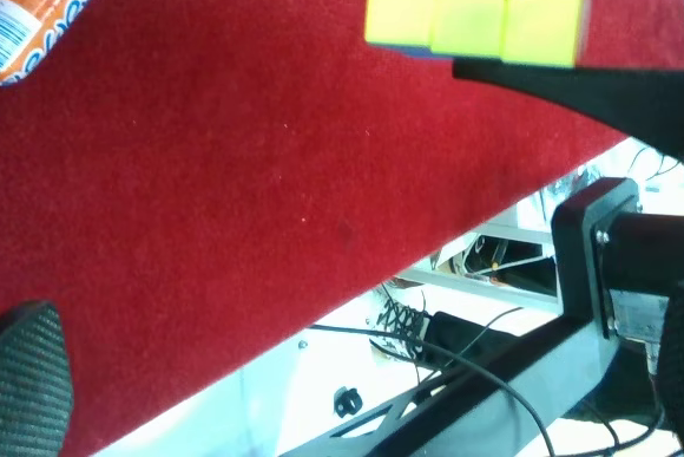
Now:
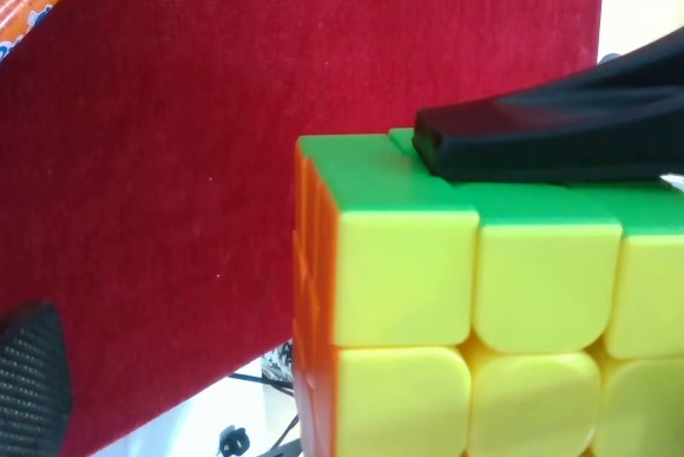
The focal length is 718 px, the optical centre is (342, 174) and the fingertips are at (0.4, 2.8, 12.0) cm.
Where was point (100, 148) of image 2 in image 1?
[178, 97]
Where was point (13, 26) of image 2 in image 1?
out of view
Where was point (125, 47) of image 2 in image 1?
[190, 1]
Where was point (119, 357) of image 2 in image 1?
[218, 295]
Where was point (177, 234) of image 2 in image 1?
[259, 179]
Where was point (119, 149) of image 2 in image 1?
[196, 98]
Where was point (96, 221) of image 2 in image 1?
[182, 166]
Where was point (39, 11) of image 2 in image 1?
out of view
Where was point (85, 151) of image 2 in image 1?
[165, 101]
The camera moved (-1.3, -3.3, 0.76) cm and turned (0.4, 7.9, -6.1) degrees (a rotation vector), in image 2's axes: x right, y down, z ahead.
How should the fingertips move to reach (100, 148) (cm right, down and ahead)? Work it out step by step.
Match in image 1: (178, 97)
Lens distortion: small
Without the rotation = (178, 97) rotated by (-0.4, -7.9, 6.1) degrees = (80, 76)
Shift in y = 76 − 148 = -72 px
Pixels from centre = 76 − 174 = -98 px
Depth = (focal length × move down − pixels from centre × move ahead) / shift = (718 × (-3.3) − (-98) × 0.76) / (-72) = (-2369.4 − (-74.48)) / (-72) = -2294.92 / (-72) = 31.9 cm
Right of the camera ≈ -10.6 cm
Down from the camera ≈ -1.2 cm
From the fingertips = (right, down, depth) − fingertips = (-10.6, -1.2, 31.9) − (0.4, 2.8, 12.0) = (-11.0, -4.0, 19.9) cm
Would closing now pinch that exact spot? no
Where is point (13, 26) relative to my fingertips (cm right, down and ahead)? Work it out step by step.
Match in image 1: out of view, so can't triangulate
Estimated depth ≈ 26.2 cm
Right of the camera = (x − centre x) × depth / focal length = (13 − 342) × 26.2 / 718 = -12.0 cm
Down from the camera = (y − centre y) × depth / focal length = (26 − 174) × 26.2 / 718 = -5.4 cm
From the fingertips = (right, down, depth) − fingertips = (-12.0, -5.4, 26.2) − (0.4, 2.8, 12.0) = (-12.4, -8.2, 14.2) cm
Would closing now pinch that exact spot? no
